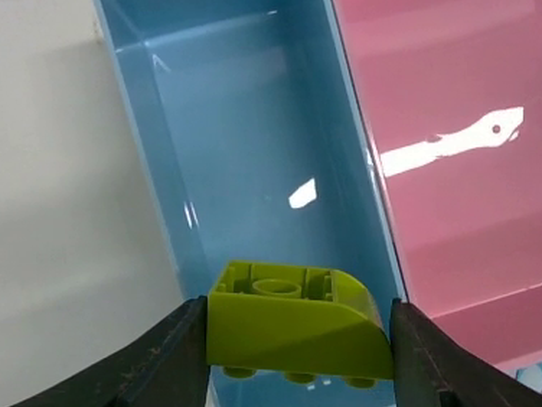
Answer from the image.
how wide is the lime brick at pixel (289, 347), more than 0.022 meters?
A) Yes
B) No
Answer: A
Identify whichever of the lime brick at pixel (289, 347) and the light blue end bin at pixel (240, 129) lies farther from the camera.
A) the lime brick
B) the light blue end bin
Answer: B
